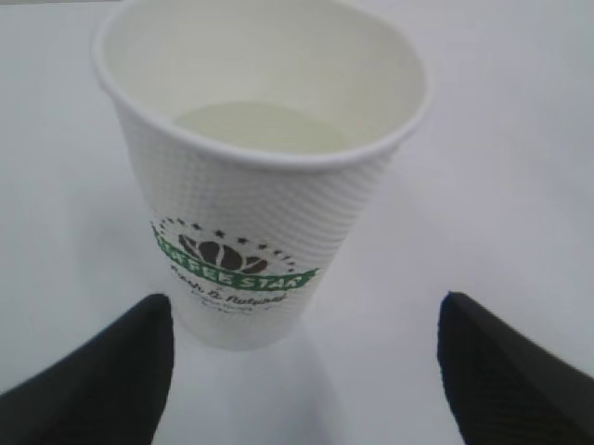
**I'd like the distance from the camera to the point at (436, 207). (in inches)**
10.5 inches

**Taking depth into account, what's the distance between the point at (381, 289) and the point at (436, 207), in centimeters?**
7.4 centimeters

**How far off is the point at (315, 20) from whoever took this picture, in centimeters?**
15.2 centimeters

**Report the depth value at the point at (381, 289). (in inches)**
8.7 inches

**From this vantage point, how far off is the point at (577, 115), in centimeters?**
36.8 centimeters

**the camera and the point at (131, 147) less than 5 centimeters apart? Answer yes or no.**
No

